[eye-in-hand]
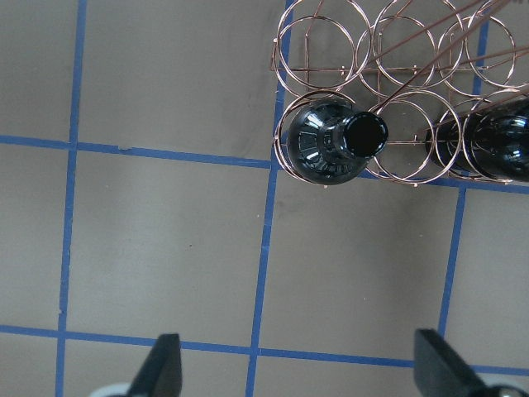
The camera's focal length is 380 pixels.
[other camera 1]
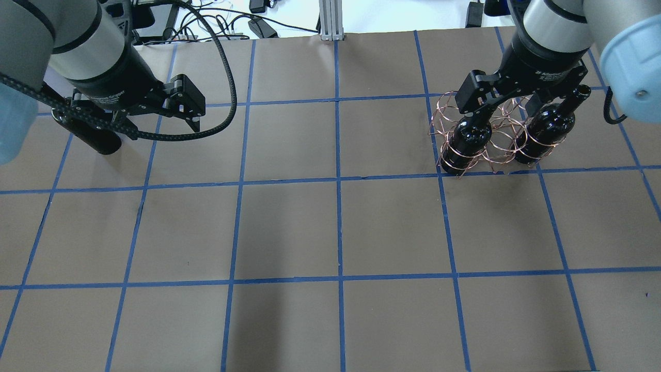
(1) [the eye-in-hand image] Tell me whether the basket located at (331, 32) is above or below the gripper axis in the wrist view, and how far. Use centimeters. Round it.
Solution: Up 23 cm
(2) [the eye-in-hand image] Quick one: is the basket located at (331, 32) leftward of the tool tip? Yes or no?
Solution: No
